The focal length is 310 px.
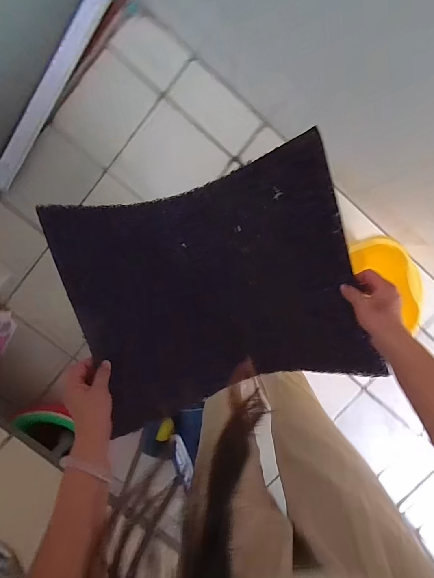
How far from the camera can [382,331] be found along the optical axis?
0.417 m

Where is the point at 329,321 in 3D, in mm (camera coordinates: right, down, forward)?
(190, 55, 526)

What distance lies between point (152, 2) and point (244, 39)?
0.981 feet

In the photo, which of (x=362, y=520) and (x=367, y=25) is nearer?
(x=362, y=520)

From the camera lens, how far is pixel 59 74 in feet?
3.099

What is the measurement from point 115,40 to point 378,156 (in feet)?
2.966

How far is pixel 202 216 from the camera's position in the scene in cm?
65.5

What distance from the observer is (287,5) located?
0.865 meters

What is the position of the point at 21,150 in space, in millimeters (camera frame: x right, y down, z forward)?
(-598, -424, 949)

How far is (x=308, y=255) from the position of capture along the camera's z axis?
532 millimetres

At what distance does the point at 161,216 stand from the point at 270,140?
0.563 m

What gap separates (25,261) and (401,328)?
123.4 cm

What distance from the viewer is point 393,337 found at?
0.408 m

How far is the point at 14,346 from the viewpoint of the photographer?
1142mm

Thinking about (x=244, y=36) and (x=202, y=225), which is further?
(x=244, y=36)

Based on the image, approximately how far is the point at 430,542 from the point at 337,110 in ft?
5.403

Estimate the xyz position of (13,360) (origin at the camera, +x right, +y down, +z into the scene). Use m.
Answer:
(-0.760, 0.266, 1.161)

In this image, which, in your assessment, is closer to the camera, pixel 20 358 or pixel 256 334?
pixel 256 334

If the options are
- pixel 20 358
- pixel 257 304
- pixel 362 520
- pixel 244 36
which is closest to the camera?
pixel 362 520

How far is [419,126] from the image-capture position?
892mm

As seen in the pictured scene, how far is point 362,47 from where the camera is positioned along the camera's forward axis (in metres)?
0.867

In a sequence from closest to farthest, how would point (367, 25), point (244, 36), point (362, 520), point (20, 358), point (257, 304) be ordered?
1. point (362, 520)
2. point (257, 304)
3. point (367, 25)
4. point (244, 36)
5. point (20, 358)

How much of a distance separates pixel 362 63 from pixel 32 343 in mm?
1447
